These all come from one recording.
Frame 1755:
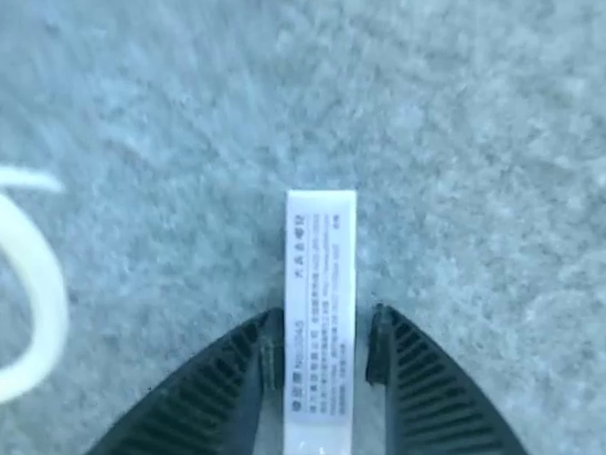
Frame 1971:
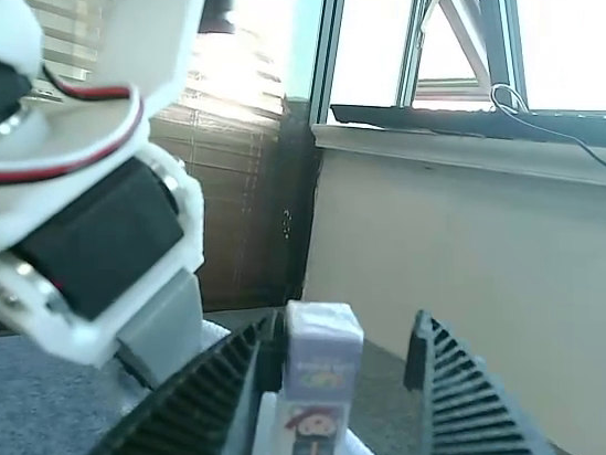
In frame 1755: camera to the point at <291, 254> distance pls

0.114 m

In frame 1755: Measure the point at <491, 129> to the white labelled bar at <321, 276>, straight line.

0.054 m

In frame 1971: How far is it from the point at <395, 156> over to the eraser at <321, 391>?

0.486 m

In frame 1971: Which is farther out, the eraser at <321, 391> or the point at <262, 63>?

the point at <262, 63>

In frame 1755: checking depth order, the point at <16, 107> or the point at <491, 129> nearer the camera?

the point at <491, 129>

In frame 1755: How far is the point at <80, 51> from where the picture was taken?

0.136 m

